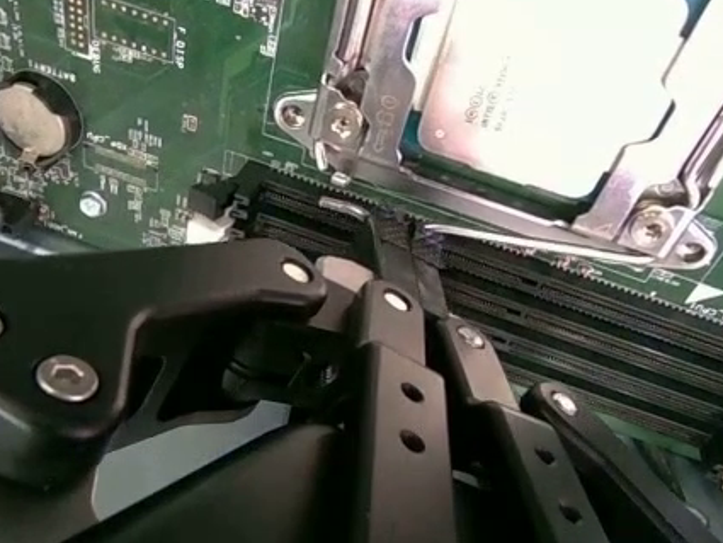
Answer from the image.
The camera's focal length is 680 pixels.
What's the 3D distance the spot at 203,14 to the spot at 694,468?
A) 0.175 meters B) 0.270 meters
A
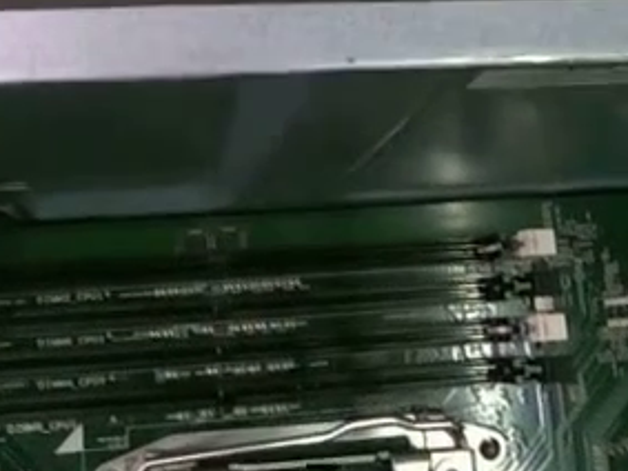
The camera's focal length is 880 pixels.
What's the 3D distance the spot at 96,389 to the spot at 604,185?
A) 0.204 meters B) 0.093 meters C) 0.301 meters D) 0.138 meters
D
